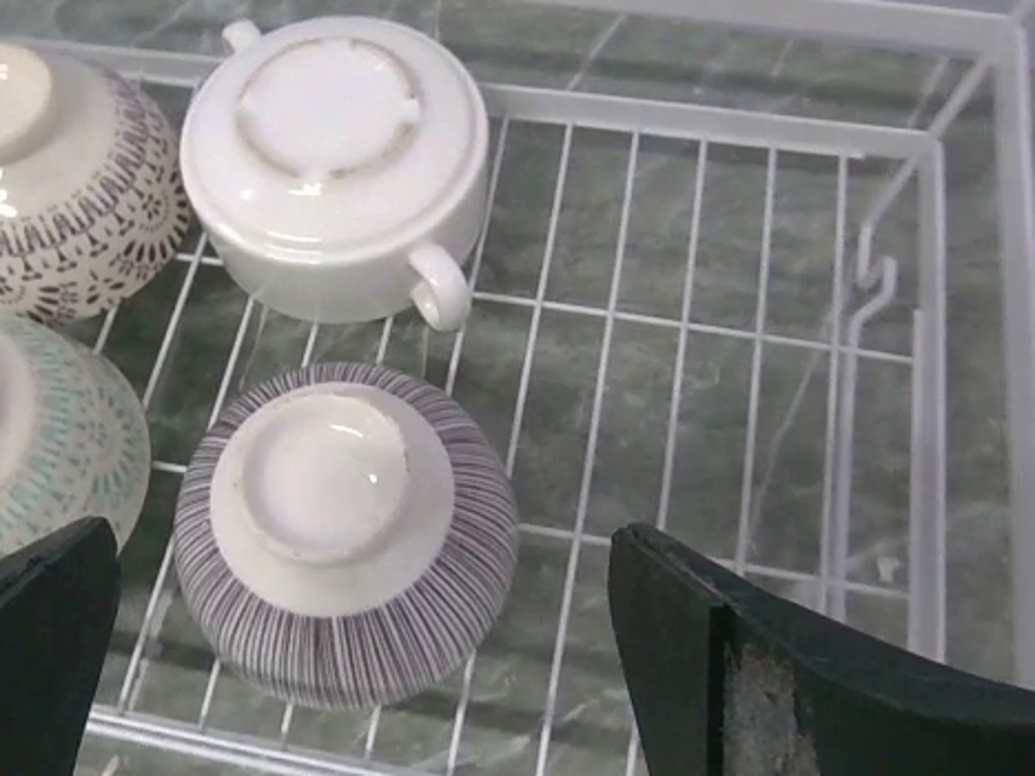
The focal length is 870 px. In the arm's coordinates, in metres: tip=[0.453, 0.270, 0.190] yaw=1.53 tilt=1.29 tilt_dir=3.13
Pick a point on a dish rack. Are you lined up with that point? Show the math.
Dish rack: at (484, 748)
Spot straight below the gripper: (417, 637)
Offset right in the picture ~ 0.019 m
Offset up in the picture ~ -0.024 m
Picture right, in the arm's axes = (cos(yaw), sin(yaw)) = (cos(1.53), sin(1.53)) = (0.041, 0.999)
Picture up, in the arm's axes = (-sin(yaw), cos(yaw)) = (-0.999, 0.041)
Move = offset right * picture right + offset up * picture up = 0.019 * (0.041, 0.999) + (-0.024) * (-0.999, 0.041) = (0.025, 0.018) m
Goal = tip + move = (0.453, 0.270) + (0.025, 0.018) = (0.478, 0.288) m
Length of the move = sqrt(0.025**2 + 0.018**2) = 0.031 m
Lined up (within 0.02 m)? 0.031 >= 0.02, so no
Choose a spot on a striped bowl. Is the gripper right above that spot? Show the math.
Striped bowl: at (346, 506)
Spot straight below the gripper: (417, 637)
Offset right in the picture ~ -0.017 m
Offset up in the picture ~ 0.031 m
Picture right, in the arm's axes = (cos(yaw), sin(yaw)) = (cos(1.53), sin(1.53)) = (0.041, 0.999)
Picture up, in the arm's axes = (-sin(yaw), cos(yaw)) = (-0.999, 0.041)
Move = offset right * picture right + offset up * picture up = -0.017 * (0.041, 0.999) + 0.031 * (-0.999, 0.041) = (-0.032, -0.016) m
Goal = tip + move = (0.453, 0.270) + (-0.032, -0.016) = (0.421, 0.254) m
Length of the move = sqrt((-0.032)**2 + (-0.016)**2) = 0.036 m
Lined up (within 0.02 m)? 0.036 >= 0.02, so no
